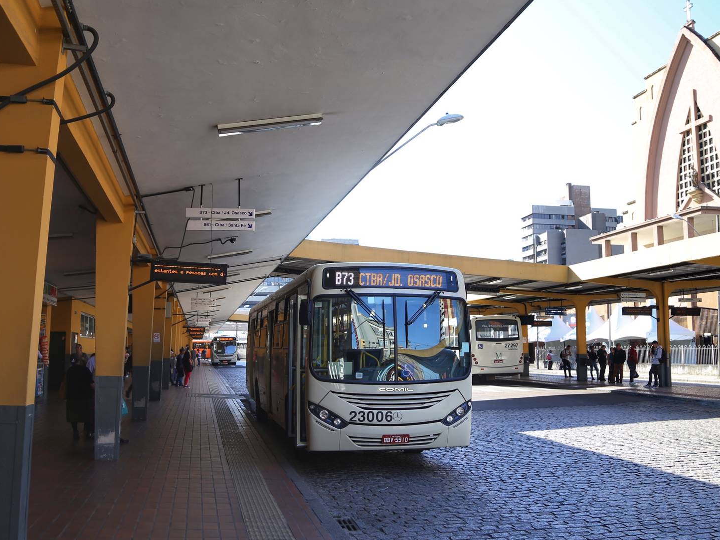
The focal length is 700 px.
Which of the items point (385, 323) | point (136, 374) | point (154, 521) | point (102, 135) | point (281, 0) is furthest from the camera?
point (136, 374)

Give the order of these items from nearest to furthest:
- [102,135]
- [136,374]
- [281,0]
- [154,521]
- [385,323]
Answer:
[281,0]
[154,521]
[102,135]
[385,323]
[136,374]

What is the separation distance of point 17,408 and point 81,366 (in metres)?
7.73

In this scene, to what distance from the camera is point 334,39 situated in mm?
6423

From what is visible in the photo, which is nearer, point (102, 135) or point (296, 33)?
point (296, 33)

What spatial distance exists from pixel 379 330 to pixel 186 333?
49.2 meters

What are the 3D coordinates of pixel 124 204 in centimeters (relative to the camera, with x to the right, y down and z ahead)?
(-363, -102, 1086)

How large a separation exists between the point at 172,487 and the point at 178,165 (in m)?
4.38

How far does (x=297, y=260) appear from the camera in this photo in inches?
994

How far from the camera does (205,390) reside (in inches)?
1123

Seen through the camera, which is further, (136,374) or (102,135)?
(136,374)

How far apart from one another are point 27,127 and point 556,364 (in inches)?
2163

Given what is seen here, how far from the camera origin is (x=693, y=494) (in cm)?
796

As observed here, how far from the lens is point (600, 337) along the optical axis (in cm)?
5036

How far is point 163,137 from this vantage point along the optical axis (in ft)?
28.2

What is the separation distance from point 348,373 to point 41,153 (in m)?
5.58

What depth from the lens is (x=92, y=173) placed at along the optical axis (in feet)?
26.2

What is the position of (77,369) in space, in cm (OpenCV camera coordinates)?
(-480, 168, 1196)

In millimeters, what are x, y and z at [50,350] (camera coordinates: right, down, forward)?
(-10614, 2757, 24220)

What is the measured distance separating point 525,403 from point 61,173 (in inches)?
626

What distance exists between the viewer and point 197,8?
562 cm

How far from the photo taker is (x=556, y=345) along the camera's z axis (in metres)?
60.0

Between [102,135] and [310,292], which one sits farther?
[310,292]
